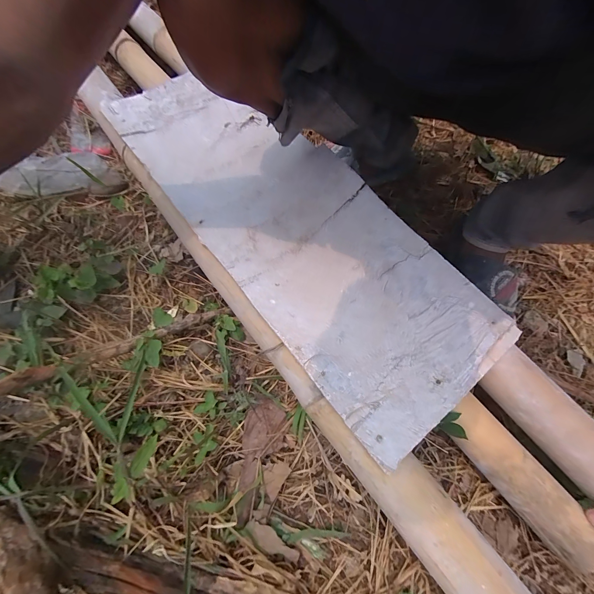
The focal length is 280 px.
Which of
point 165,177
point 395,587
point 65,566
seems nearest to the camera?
point 65,566

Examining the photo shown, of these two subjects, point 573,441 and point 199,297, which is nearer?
point 573,441

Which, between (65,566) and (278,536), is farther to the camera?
(278,536)

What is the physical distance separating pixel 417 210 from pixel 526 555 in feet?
1.795

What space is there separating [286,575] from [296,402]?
17.5cm

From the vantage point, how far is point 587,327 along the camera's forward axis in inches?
19.36

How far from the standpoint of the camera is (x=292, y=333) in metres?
0.345

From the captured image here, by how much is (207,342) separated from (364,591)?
34.2 cm

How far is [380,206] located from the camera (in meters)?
0.401

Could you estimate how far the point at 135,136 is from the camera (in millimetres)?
456

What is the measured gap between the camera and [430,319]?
1.168 feet

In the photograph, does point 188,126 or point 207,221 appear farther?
point 188,126

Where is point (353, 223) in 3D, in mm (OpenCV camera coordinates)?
(81, -106, 401)

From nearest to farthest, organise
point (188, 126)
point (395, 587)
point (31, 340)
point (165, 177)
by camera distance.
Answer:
point (395, 587), point (31, 340), point (165, 177), point (188, 126)

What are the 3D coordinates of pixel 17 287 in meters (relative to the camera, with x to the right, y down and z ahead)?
(-0.444, -0.016, 0.443)

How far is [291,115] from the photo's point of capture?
0.313m

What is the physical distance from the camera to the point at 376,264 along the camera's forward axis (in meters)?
0.382

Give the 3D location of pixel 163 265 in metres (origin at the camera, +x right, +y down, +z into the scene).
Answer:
(-0.222, -0.053, 0.463)

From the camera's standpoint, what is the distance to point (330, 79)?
0.298m

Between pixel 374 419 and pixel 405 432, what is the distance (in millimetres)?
34

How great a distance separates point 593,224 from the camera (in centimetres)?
26.0

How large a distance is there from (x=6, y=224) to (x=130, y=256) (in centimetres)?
22.8

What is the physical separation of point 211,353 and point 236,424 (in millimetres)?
109
